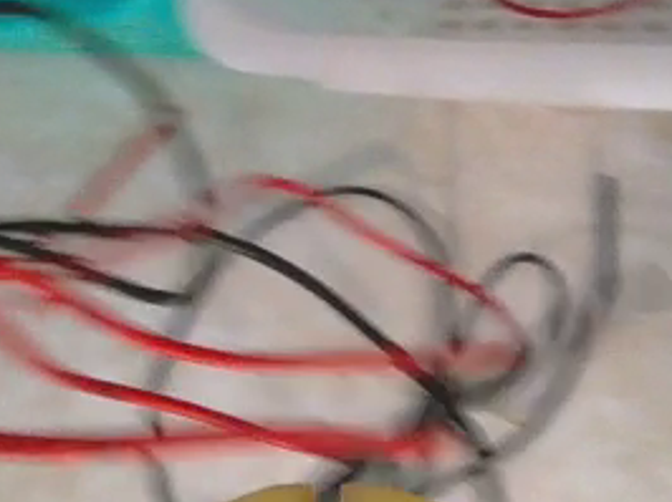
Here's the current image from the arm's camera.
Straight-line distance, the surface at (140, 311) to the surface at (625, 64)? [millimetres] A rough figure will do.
244 millimetres.
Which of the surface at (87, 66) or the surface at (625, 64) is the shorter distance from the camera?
The surface at (625, 64).
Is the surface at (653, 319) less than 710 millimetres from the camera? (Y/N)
Y.
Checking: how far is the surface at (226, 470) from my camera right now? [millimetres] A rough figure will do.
381 millimetres.
